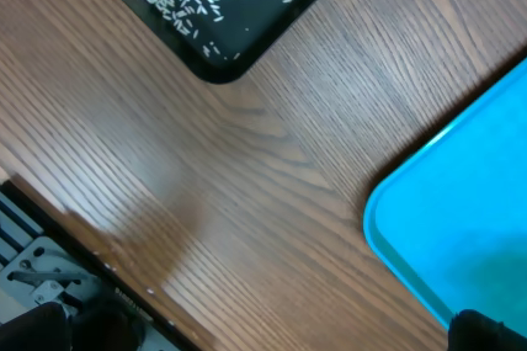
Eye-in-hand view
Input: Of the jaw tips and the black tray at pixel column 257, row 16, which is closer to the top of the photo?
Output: the black tray at pixel column 257, row 16
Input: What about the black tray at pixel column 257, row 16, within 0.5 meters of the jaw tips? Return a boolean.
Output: true
